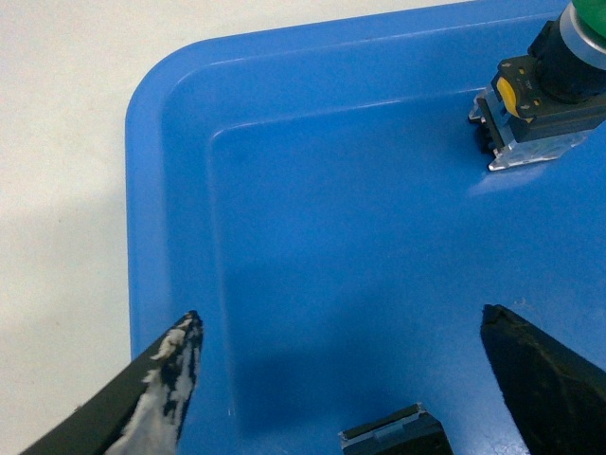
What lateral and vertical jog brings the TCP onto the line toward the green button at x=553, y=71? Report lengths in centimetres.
right 7.0 cm; up 5.5 cm
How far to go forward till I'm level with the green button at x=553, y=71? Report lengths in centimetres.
5.9 cm
